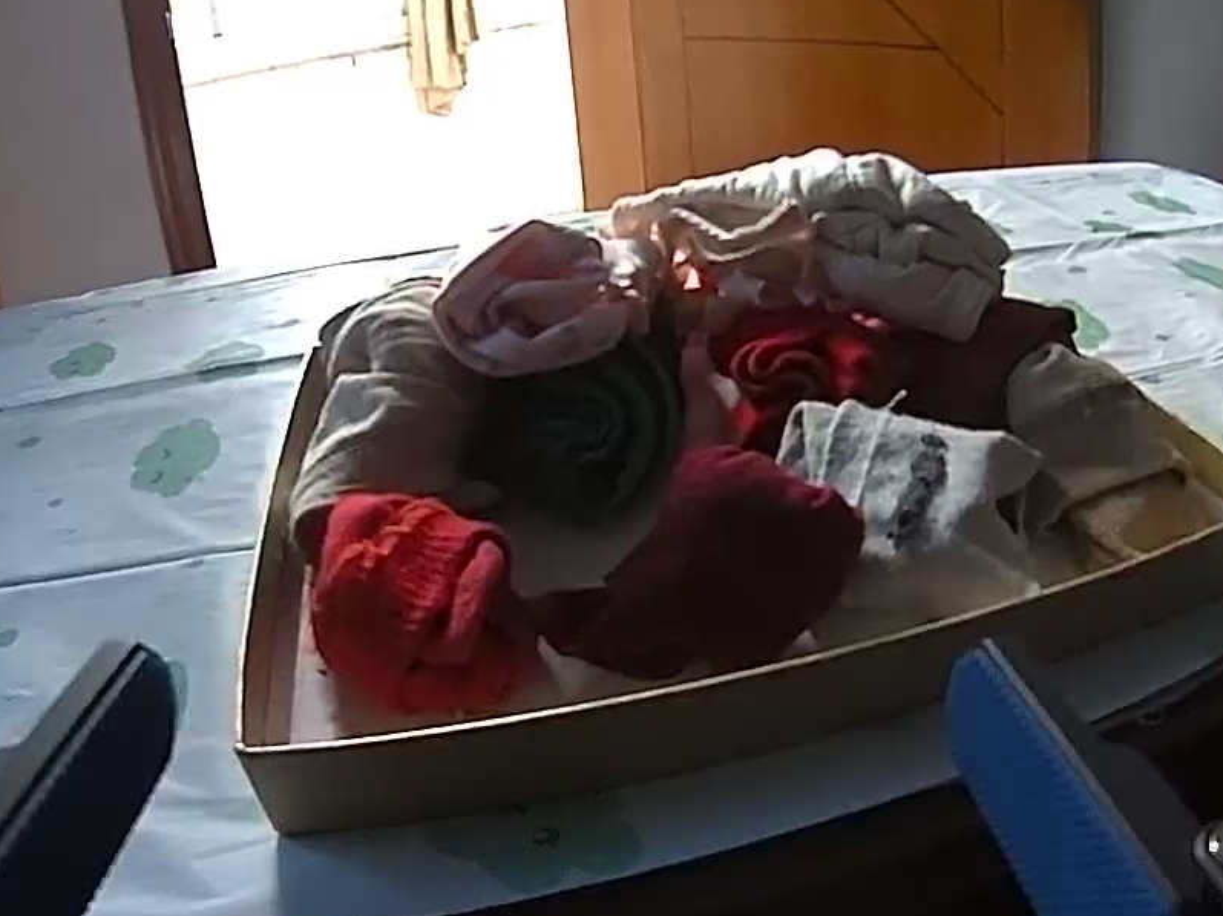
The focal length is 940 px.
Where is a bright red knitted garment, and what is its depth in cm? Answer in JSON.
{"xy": [417, 616], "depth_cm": 22.9}
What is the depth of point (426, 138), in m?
2.709
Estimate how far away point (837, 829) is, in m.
0.191
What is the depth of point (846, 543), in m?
0.233
